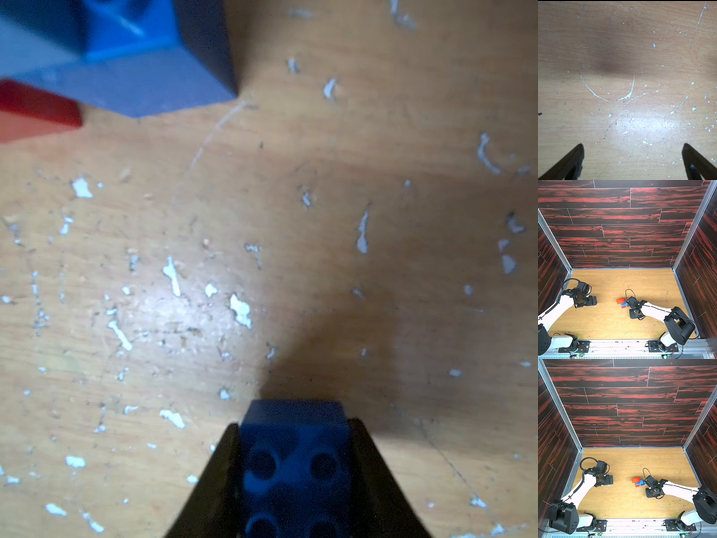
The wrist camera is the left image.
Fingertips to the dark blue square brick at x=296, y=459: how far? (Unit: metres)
0.015
